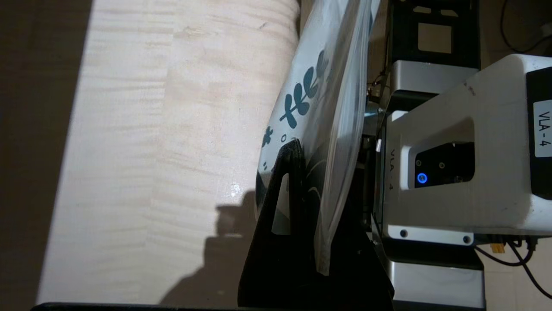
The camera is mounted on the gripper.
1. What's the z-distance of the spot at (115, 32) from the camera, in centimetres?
27.3
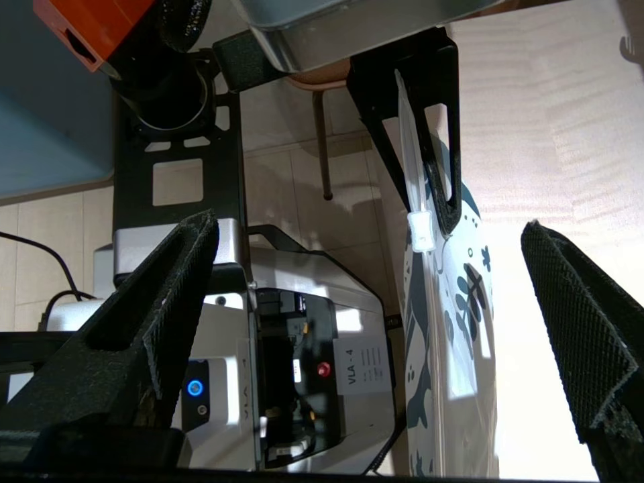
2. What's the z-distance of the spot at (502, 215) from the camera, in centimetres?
31.8
